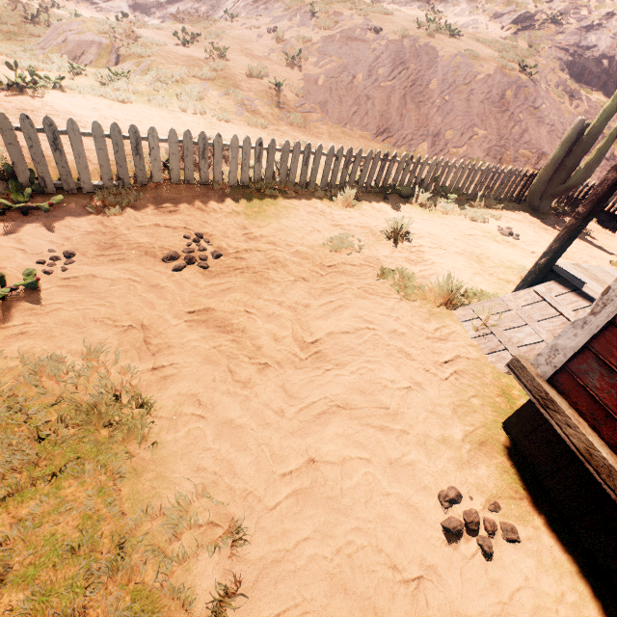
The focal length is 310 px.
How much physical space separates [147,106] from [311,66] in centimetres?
755

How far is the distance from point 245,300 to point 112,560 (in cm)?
259

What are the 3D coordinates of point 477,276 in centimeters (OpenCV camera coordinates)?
(282, -54, 514)

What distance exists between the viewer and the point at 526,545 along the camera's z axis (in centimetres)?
217

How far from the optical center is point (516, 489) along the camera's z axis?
2.40 metres

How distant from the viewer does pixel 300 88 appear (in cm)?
1204

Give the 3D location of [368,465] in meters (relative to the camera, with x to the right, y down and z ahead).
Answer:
(0.49, 1.28, 2.53)

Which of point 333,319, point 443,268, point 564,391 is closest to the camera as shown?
point 564,391

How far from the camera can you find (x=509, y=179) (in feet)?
30.0

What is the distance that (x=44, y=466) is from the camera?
2.03 metres

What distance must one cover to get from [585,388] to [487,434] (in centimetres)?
87

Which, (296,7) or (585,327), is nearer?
(585,327)

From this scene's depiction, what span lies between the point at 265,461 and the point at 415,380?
1607mm

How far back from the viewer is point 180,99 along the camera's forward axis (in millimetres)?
9844

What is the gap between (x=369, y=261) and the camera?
4.70 meters

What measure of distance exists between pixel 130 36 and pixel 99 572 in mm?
15547

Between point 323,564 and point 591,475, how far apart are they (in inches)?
75.8

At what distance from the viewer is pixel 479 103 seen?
12.1m

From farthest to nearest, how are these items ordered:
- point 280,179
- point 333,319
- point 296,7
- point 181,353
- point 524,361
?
point 296,7 → point 280,179 → point 333,319 → point 181,353 → point 524,361

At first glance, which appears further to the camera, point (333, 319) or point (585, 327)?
point (333, 319)

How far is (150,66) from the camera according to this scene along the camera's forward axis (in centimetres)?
1066

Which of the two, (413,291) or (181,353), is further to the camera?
(413,291)

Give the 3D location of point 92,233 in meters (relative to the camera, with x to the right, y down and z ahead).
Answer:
(-2.90, -1.00, 4.14)
